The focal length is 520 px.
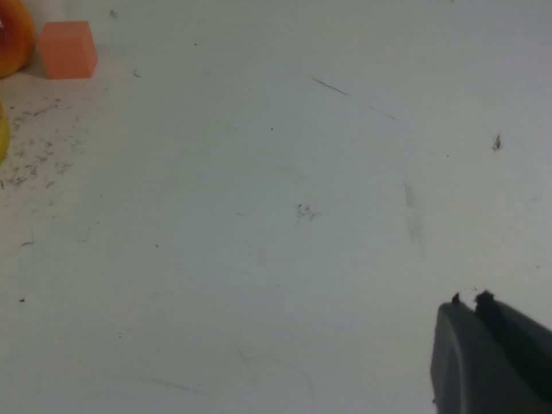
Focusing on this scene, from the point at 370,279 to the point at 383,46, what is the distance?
0.905 ft

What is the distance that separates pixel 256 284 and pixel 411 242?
94mm

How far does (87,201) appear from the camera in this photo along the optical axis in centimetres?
33.3

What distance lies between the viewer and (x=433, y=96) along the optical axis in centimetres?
41.8

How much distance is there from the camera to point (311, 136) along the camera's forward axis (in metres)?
0.382

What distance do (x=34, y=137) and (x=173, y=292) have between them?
7.43 inches

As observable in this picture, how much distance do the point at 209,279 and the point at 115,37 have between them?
322mm

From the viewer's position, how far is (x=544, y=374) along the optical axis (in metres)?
0.082

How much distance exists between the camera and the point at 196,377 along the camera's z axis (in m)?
0.242

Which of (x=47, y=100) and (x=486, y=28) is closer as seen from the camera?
(x=47, y=100)

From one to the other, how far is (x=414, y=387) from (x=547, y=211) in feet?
0.504

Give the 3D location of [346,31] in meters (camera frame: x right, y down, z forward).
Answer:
(0.067, -0.168, 0.506)

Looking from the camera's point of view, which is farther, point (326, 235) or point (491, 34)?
point (491, 34)

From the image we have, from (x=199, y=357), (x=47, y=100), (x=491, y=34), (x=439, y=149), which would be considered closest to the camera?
(x=199, y=357)

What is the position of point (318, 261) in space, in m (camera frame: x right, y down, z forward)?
(0.024, 0.031, 0.294)

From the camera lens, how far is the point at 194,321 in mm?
265

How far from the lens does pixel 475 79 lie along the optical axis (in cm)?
43.6

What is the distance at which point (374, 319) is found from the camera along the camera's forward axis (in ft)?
0.867

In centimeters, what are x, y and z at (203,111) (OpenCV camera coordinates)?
(-5.7, -7.5, 40.9)

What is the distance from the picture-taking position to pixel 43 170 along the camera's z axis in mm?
356

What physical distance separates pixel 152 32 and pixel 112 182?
225 mm

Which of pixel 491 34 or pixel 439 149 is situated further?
pixel 491 34

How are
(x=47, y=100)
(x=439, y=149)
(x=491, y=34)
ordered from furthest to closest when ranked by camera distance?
(x=491, y=34)
(x=47, y=100)
(x=439, y=149)
